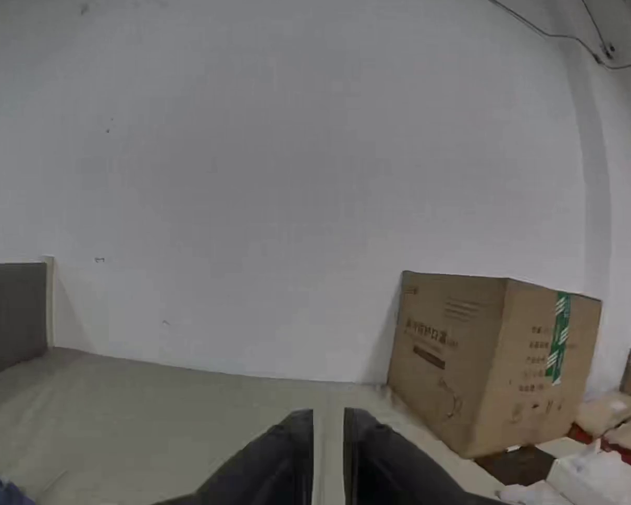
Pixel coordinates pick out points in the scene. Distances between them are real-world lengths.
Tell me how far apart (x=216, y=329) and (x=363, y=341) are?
0.595 m

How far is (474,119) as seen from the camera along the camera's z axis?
1259 millimetres

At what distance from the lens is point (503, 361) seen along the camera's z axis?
23.78 inches

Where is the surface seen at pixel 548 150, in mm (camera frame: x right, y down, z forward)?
(1337, -649, 1322)

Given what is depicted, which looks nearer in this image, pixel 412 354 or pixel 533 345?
pixel 533 345

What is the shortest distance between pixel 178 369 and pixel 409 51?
176.8cm

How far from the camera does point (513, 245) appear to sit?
1268mm

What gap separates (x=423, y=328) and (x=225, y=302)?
738mm

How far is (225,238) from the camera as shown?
1093 mm

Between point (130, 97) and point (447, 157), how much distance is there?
1.436 meters

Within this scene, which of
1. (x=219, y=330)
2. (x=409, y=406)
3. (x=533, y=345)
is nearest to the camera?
(x=533, y=345)

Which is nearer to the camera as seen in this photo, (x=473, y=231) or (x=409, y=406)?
(x=409, y=406)

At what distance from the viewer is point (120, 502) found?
305 millimetres

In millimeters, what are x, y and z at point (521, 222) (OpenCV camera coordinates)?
(1047, -187, 1280)

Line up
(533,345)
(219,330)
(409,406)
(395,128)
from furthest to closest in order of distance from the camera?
(395,128), (219,330), (409,406), (533,345)

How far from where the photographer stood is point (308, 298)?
1.135m

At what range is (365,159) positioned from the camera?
46.61 inches

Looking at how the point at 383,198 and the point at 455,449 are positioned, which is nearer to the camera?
the point at 455,449

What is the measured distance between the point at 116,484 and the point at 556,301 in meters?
1.128

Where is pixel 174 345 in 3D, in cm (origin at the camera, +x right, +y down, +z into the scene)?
(-55.7, 34.8, 103.5)

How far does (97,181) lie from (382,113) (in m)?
1.241

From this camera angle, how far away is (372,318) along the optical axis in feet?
3.846

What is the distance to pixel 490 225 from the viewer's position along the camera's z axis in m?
1.253
